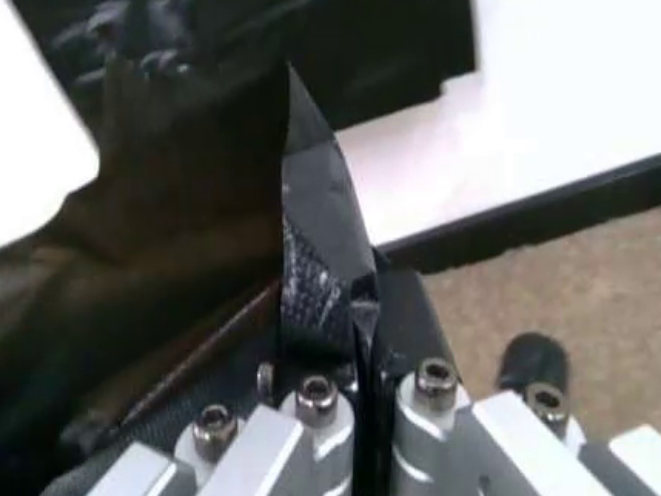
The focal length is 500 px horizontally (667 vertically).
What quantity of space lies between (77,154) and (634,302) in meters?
0.55

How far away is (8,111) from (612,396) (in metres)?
0.58

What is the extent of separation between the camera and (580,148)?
50.4cm

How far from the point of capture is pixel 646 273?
0.51 metres

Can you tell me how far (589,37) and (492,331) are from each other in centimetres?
22.3

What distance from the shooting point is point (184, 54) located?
36.8cm

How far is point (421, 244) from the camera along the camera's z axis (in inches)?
22.01

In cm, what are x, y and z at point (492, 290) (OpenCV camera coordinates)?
(17.0, 3.4, 54.9)

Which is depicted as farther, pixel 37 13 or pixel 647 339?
pixel 647 339

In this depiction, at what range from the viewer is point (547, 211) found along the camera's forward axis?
539mm

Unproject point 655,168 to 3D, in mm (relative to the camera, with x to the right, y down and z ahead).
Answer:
(317, -58, 518)

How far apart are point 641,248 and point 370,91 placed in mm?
317

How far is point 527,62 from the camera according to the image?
17.66 inches

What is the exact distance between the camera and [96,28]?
1.184ft

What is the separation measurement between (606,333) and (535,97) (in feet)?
0.59

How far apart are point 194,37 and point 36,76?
175 mm

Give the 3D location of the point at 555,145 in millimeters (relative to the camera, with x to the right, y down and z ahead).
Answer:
(214, -74, 499)

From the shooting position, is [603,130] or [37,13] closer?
[37,13]

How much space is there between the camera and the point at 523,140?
0.49 meters

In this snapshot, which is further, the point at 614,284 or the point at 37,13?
the point at 614,284

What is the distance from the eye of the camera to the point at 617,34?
17.32 inches
